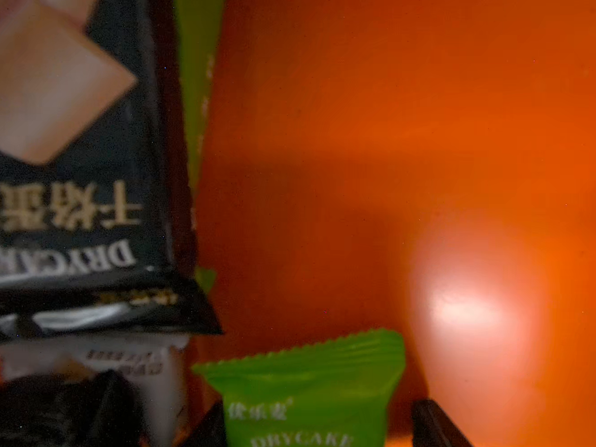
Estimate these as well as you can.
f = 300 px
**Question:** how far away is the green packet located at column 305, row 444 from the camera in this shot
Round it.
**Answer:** The camera is 8 cm from the green packet located at column 305, row 444.

